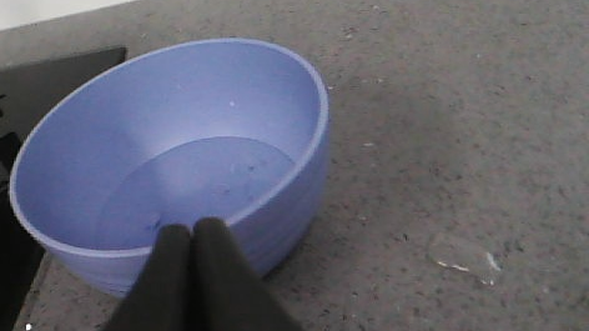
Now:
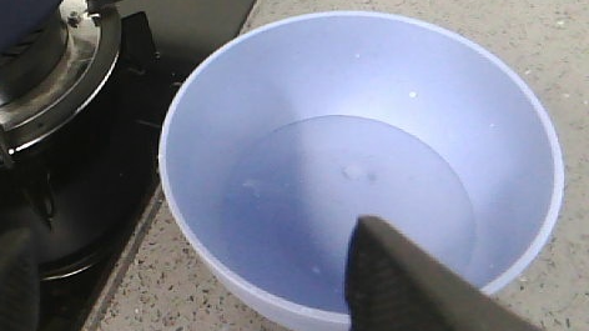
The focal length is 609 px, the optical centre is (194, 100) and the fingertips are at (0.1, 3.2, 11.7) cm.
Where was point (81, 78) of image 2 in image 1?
out of view
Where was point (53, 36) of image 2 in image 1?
out of view
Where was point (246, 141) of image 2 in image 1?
[108, 187]
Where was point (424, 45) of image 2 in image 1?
[223, 57]
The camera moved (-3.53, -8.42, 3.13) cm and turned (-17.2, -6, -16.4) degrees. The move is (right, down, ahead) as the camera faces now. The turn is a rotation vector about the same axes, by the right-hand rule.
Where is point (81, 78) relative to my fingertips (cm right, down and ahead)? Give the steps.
Same point in image 1: out of view, so can't triangulate
Estimated depth ~ 36.6 cm
Right of the camera = (x - centre x) * depth / focal length = (81 - 194) * 36.6 / 609 = -6.8 cm
Down from the camera = (y - centre y) * depth / focal length = (78 - 100) * 36.6 / 609 = -1.3 cm
Offset = (right, down, depth) - fingertips = (-6.8, -1.3, 36.6) - (0.1, 3.2, 11.7) = (-6.9, -4.5, 24.9) cm
Between the fingers? no
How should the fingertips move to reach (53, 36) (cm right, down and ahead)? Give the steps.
Same point in image 1: out of view, so can't triangulate
Estimated depth ~ 36.4 cm
Right of the camera = (x - centre x) * depth / focal length = (53 - 194) * 36.4 / 609 = -8.4 cm
Down from the camera = (y - centre y) * depth / focal length = (36 - 100) * 36.4 / 609 = -3.8 cm
Offset = (right, down, depth) - fingertips = (-8.4, -3.8, 36.4) - (0.1, 3.2, 11.7) = (-8.5, -7.0, 24.7) cm
Between the fingers? no
